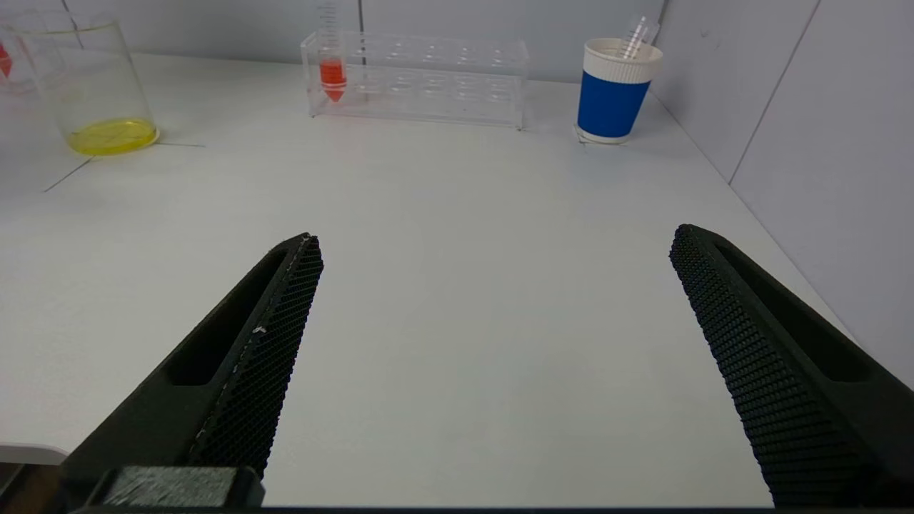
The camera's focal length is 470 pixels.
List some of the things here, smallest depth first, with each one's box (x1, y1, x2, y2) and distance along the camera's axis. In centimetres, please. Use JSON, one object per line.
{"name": "glass beaker", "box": [4, 9, 159, 155], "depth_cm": 37.7}
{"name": "blue paper cup", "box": [576, 38, 663, 144], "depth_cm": 45.7}
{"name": "clear plastic tube", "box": [318, 0, 346, 102], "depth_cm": 49.5}
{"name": "clear plastic tube", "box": [617, 15, 660, 59], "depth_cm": 57.1}

